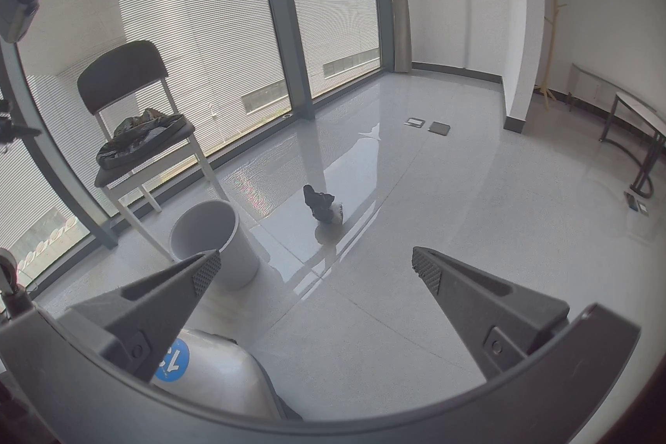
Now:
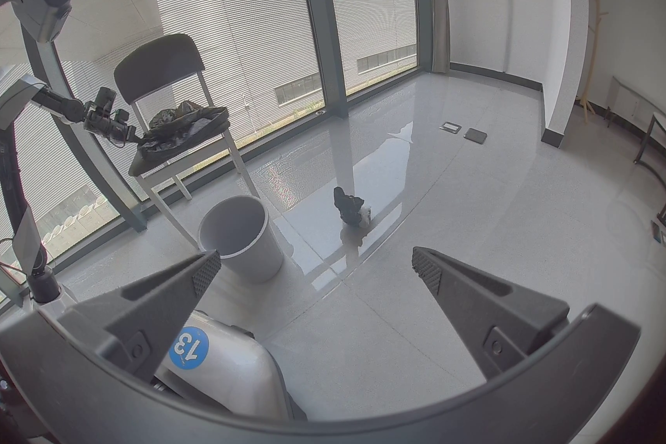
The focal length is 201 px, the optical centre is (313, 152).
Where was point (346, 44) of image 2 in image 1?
[312, 50]
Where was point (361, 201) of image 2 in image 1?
[331, 197]
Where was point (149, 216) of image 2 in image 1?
[120, 232]
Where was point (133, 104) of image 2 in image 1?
[97, 114]
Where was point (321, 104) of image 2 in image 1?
[288, 108]
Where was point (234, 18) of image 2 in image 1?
[198, 25]
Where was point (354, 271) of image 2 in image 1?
[332, 267]
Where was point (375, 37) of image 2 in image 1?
[338, 41]
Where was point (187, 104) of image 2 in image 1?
[147, 112]
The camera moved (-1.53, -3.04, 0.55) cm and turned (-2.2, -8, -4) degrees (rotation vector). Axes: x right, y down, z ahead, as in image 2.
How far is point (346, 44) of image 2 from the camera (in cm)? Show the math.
Same point in image 1: (312, 50)
Lens distortion: too large to triangulate
Estimated depth ≈ 143.1 cm
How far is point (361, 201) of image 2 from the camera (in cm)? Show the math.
Same point in image 1: (331, 197)
Lens distortion: small
Corrected for the turn = (331, 197) rotated by (2.2, 8, 4) degrees = (357, 192)
Shift in y = 192 − 201 = -9 px, too small to triangulate
Estimated depth ≈ 68.3 cm
